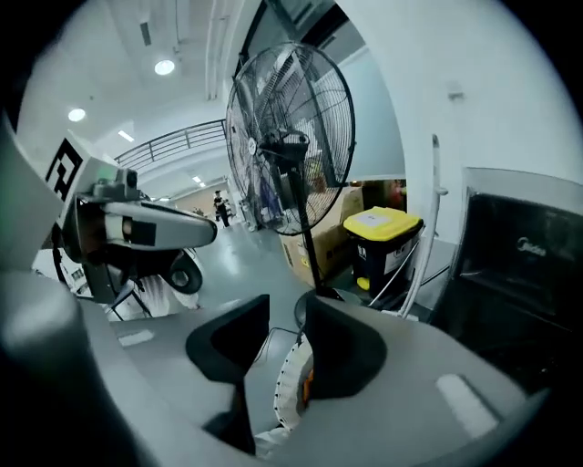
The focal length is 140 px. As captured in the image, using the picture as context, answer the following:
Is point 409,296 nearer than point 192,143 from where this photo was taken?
Yes

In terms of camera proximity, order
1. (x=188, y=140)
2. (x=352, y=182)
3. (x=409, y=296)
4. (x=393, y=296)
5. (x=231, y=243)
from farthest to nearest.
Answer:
(x=188, y=140) > (x=231, y=243) > (x=352, y=182) > (x=393, y=296) > (x=409, y=296)

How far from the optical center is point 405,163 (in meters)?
0.625

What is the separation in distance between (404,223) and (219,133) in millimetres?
5256

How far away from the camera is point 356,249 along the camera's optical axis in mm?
895

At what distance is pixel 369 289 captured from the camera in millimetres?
856

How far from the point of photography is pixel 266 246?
2260 mm

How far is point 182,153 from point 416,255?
17.661 feet

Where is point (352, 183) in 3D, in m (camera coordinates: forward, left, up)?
(1.448, -0.726, 0.526)

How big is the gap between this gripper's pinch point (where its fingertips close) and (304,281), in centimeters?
121.1

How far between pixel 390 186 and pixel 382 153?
39.3cm

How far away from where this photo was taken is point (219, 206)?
482.5 cm

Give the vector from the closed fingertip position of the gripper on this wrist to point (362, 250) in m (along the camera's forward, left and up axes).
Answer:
(0.725, -0.481, -0.080)

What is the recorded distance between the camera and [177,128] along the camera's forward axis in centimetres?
299.2

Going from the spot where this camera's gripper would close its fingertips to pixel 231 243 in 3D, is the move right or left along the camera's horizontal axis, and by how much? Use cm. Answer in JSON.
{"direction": "left", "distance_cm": 124.0}

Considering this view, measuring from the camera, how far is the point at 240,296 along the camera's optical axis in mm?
1310

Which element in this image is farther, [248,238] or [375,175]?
[248,238]

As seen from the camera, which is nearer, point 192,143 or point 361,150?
point 361,150

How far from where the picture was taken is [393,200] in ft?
4.090

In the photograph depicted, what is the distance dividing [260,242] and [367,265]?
6.422ft

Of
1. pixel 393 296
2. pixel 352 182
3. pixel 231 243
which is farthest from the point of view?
pixel 231 243

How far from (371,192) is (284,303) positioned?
145.8 centimetres

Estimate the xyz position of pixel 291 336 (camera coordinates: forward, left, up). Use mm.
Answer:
(767, -12, -690)

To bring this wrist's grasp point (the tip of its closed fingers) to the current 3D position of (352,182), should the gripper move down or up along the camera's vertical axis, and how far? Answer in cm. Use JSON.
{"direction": "up", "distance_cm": 58.6}

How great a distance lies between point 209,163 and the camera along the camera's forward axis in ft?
13.886

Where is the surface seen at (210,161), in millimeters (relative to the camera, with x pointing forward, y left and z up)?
(4085, 2688, 2334)

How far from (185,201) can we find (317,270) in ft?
26.356
